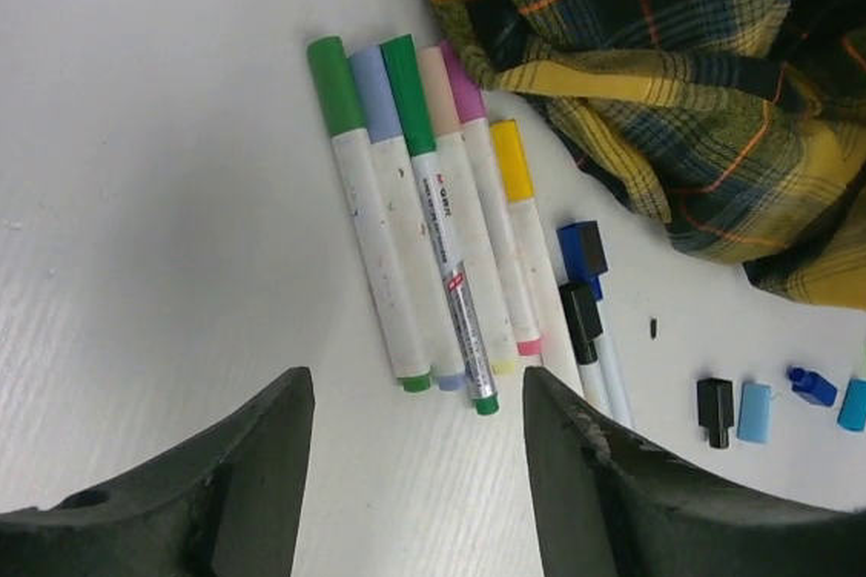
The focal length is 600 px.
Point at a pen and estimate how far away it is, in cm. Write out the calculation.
Position in the image: (343, 112)
Opposite edges: (322, 38), (418, 391)
Apparent size = sqrt((418 - 322)^2 + (391 - 38)^2) = 366 px
Physical size: about 12.2 cm
Depth = focal length * physical size / apparent size = 600 * 12.2 / 366 = 20.0 cm
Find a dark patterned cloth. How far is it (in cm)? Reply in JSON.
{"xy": [717, 74], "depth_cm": 19.4}
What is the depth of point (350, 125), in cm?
19.6
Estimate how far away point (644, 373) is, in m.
0.277
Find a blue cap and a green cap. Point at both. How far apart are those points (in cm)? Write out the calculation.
Blue cap: at (373, 85), depth: about 19.9 cm
Green cap: at (396, 51), depth: about 20.0 cm
Difference across the image: about 1.4 cm
Depth difference = 20.0 - 19.9 = 0.1 cm
Total distance = sqrt(difference across the image^2 + depth difference^2) = sqrt(1.4^2 + 0.1^2) = 1.4 cm
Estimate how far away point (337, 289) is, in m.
0.205
